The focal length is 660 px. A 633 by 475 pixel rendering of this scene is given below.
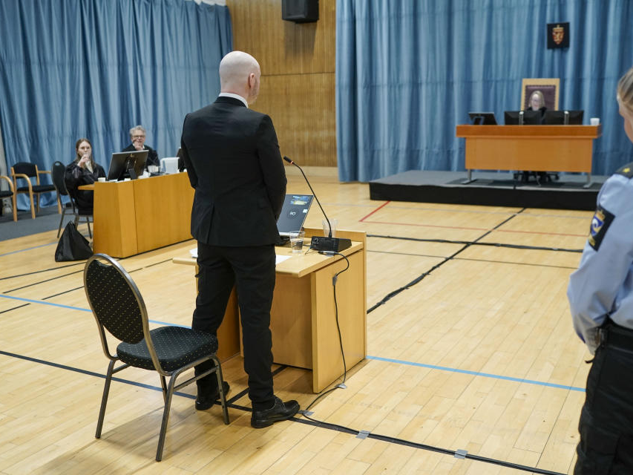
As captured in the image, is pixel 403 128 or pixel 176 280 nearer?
pixel 176 280

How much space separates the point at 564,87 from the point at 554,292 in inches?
250

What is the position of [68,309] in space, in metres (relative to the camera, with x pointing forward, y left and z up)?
(4.92, 1.87, -0.54)

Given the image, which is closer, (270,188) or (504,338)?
(270,188)

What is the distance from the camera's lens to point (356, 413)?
3131mm

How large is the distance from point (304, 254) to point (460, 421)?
1105mm

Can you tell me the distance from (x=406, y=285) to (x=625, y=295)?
370 centimetres

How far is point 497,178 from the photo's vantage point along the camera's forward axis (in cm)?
996

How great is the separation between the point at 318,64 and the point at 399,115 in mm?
2048

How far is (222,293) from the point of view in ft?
9.94

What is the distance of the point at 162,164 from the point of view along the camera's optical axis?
818 cm

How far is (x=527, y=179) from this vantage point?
9.42 m

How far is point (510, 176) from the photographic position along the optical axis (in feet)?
33.6

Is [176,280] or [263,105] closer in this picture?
[176,280]

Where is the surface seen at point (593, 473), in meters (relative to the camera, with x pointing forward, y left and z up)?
(1.65, -0.69, -0.59)

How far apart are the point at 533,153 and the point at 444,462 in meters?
6.61

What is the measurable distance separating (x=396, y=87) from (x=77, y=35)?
537 cm

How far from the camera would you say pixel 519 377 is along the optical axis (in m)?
3.51

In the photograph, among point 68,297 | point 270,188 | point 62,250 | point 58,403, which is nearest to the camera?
point 270,188

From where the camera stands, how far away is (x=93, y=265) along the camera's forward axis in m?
2.65

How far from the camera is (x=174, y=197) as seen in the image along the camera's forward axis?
7074 mm

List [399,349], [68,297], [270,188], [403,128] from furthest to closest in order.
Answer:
1. [403,128]
2. [68,297]
3. [399,349]
4. [270,188]

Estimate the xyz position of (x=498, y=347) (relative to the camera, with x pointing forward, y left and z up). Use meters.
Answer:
(3.94, -1.09, -0.66)
